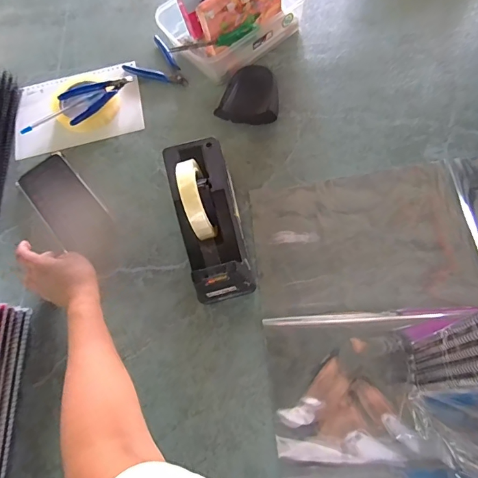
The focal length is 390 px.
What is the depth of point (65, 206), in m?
0.578
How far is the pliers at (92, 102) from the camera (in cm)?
65.8
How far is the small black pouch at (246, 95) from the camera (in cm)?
62.7
